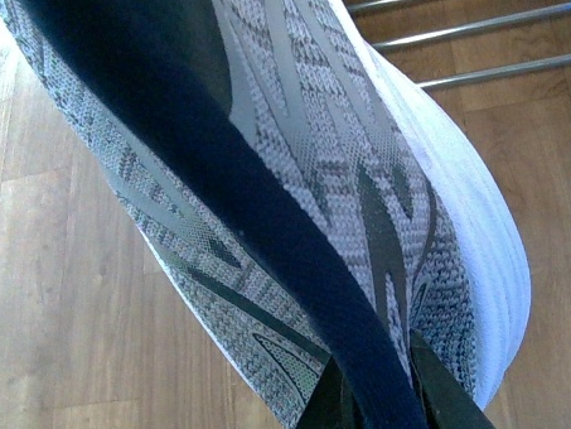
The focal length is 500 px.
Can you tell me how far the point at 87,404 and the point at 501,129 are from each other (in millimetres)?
537

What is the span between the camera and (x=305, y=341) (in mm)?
108

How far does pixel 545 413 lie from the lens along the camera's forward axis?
1.386ft

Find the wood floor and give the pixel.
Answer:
(53, 410)

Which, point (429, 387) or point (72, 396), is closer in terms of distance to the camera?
point (429, 387)

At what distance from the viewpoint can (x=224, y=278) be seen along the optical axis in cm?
11.0

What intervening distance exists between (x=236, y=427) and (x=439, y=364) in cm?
47.5

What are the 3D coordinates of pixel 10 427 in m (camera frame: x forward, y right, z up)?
(0.584, -0.311, -0.242)

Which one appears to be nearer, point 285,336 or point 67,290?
point 285,336

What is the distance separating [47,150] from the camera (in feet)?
2.334

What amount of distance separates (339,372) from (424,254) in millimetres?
44

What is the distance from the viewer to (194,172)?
6.1 centimetres

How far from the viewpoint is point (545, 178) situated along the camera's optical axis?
0.484 m

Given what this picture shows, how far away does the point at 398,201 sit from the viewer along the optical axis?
4.01 inches

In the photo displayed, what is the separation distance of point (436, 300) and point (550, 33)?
1.759 feet

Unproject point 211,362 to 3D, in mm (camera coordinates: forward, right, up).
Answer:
(535, -78, -157)

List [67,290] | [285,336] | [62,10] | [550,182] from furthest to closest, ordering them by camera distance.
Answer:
[67,290], [550,182], [285,336], [62,10]

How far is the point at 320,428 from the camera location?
6.6 cm
